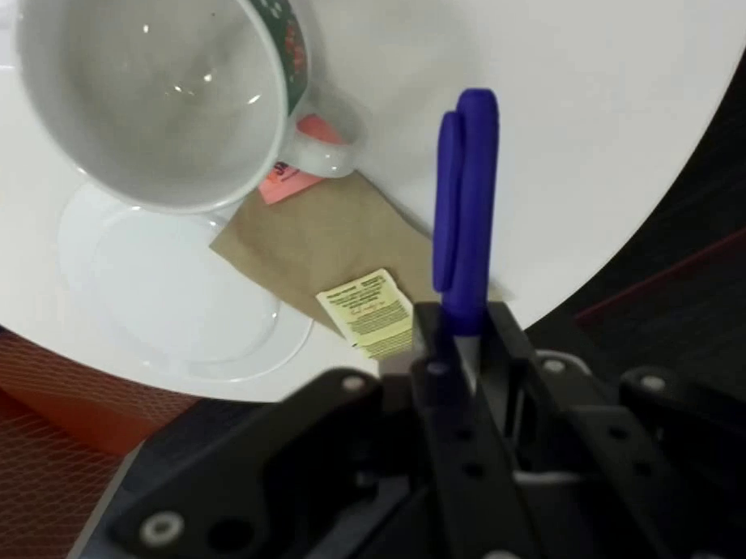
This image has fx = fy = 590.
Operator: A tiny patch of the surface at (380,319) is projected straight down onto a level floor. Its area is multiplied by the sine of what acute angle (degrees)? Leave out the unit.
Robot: 88
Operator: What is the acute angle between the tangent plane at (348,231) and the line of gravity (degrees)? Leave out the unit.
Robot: 87
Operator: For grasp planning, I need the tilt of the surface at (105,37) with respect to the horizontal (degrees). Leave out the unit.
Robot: 72
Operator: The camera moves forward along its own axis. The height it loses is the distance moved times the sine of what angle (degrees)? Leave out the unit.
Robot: 55
